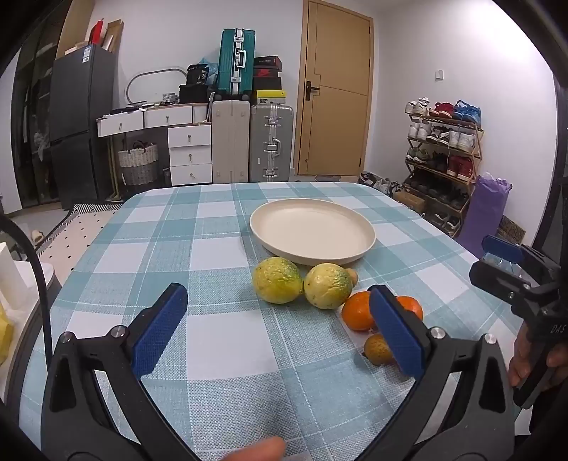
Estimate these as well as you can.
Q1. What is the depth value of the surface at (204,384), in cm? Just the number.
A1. 12

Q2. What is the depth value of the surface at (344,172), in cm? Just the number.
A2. 257

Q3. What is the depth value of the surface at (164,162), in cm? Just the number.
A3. 182

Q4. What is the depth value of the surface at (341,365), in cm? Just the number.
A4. 14

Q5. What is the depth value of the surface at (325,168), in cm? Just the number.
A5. 249

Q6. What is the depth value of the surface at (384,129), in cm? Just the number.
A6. 237

